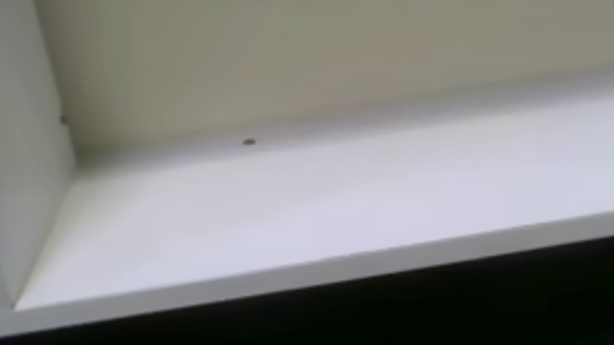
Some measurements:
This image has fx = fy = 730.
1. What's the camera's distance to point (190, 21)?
43.2 centimeters
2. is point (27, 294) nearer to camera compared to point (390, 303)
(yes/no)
yes
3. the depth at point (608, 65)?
48.1 centimeters
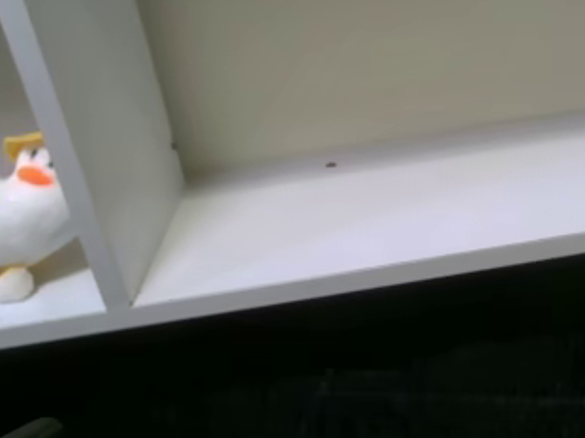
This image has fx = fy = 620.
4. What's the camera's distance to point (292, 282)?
30.6 centimeters
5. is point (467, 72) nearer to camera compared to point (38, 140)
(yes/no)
no
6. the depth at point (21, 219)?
32.3 centimeters
